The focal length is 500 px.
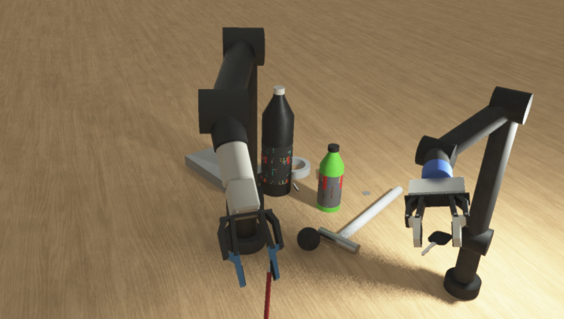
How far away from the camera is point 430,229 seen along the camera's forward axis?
4.298 feet

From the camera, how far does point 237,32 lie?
1.028 metres

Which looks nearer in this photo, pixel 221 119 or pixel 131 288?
pixel 221 119

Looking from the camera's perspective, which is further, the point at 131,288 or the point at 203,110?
the point at 131,288

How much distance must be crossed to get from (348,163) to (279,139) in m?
0.363

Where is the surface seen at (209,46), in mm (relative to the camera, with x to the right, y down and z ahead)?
(-404, -636, 2819)

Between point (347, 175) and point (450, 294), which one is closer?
point (450, 294)

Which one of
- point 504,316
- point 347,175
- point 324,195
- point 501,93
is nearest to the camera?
point 501,93

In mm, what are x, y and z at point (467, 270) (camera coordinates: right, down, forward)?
(392, 235, 1061)

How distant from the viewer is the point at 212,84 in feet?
7.403

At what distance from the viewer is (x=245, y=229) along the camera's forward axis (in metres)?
1.178

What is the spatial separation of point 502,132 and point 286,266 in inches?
21.50

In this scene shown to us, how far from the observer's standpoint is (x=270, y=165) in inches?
54.44

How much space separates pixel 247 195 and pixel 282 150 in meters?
0.570

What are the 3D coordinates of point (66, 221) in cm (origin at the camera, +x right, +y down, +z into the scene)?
(-54.9, 15.9, 128.4)

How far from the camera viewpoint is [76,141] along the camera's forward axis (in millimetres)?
1692

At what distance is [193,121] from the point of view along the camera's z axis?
6.149 feet

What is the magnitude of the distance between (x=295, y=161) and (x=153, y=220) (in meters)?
0.499

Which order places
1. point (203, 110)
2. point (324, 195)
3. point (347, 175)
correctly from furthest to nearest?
point (347, 175)
point (324, 195)
point (203, 110)

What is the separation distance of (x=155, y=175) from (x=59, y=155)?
0.348 meters

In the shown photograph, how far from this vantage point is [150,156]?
1.617 metres

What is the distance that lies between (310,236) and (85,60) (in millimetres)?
1808

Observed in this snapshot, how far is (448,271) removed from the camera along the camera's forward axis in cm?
110.9
